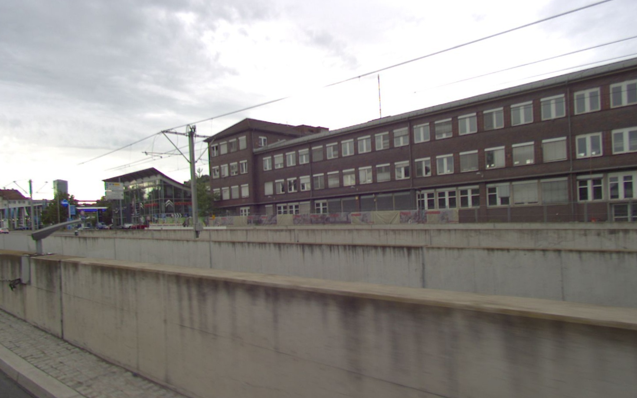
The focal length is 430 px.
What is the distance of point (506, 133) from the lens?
44.0 meters

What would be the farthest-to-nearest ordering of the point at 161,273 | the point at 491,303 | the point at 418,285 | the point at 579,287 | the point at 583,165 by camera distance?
the point at 583,165 → the point at 161,273 → the point at 418,285 → the point at 491,303 → the point at 579,287

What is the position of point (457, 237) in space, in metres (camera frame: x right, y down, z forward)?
(7.06, 1.91, 22.29)

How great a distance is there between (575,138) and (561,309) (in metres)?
35.5

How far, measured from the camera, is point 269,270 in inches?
646

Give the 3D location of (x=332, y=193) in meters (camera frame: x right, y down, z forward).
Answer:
(1.83, -0.73, 58.96)

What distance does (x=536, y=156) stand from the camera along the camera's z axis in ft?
138

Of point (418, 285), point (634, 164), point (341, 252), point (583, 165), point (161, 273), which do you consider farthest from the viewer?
point (583, 165)

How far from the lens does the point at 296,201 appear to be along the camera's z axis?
63046mm

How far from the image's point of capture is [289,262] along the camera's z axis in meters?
15.7

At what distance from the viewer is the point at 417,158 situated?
166 ft

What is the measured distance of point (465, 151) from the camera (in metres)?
46.7

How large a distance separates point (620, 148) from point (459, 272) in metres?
39.9

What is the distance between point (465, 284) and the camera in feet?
37.6

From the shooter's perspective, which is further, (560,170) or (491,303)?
(560,170)

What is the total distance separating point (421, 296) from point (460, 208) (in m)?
36.9

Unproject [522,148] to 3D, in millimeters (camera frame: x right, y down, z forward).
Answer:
(19646, -4709, 43014)

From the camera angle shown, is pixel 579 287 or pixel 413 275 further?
pixel 413 275

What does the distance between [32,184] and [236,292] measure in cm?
5007

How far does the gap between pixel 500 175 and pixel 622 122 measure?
414 inches

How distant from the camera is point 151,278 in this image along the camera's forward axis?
22618 mm

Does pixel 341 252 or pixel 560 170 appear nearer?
pixel 341 252

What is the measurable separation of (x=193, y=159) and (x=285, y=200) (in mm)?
37292
